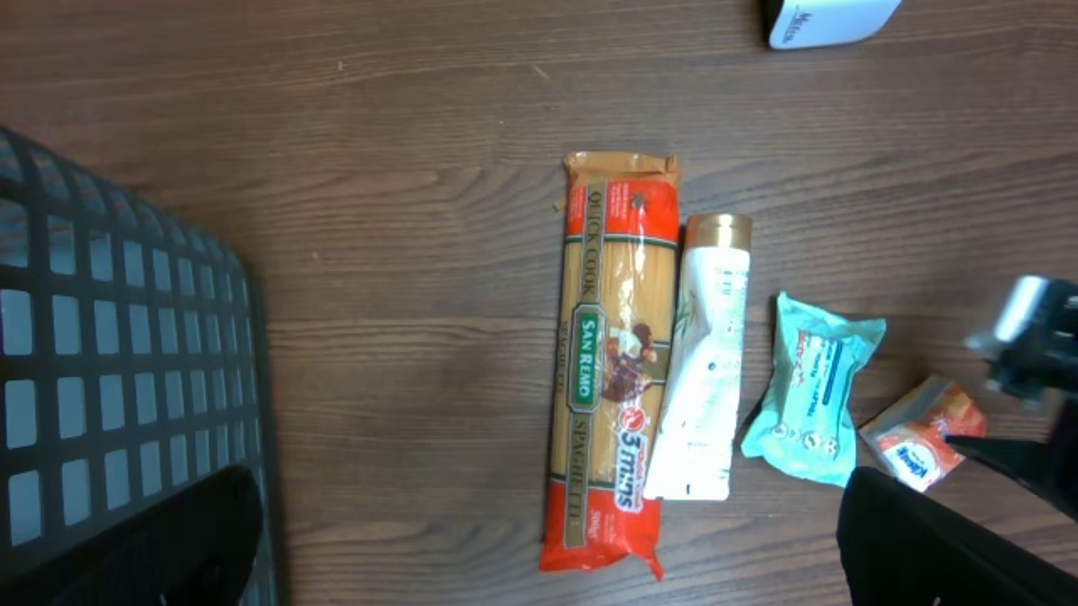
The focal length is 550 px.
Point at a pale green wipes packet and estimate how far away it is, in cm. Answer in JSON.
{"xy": [802, 436], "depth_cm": 39.5}
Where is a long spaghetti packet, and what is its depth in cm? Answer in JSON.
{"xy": [615, 327], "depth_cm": 40.1}
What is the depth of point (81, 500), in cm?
24.0
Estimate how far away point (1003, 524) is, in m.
0.411
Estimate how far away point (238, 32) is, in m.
0.478
